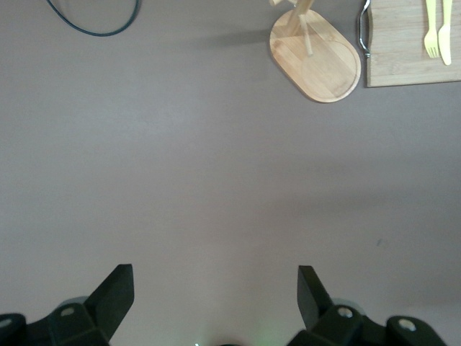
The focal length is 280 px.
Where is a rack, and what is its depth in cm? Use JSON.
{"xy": [317, 54], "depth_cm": 59.1}
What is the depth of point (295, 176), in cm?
64.2
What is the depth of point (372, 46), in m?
0.581
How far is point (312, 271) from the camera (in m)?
0.140
